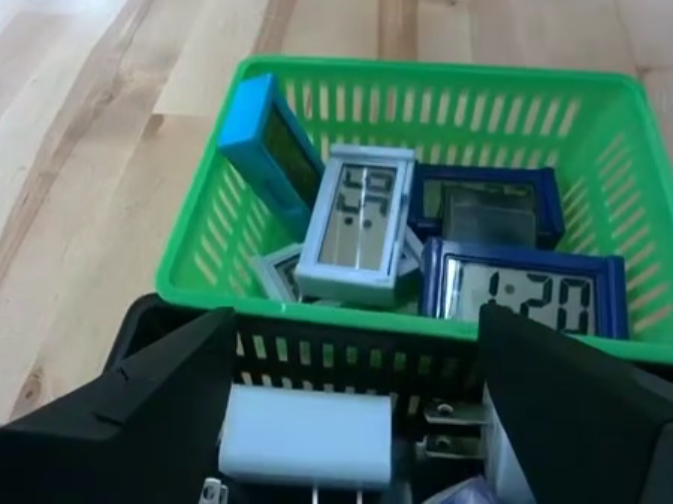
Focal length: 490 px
Tell me how to nudge the arm so it's aiming right at the white charger at (x=304, y=432).
(1) left by 1.3 cm and up by 3.8 cm
(2) left by 1.3 cm and down by 3.8 cm
Answer: 2
How far is it, along the gripper's heading, from the fingertips to the white charger at (x=304, y=432)?
Answer: 0.8 cm
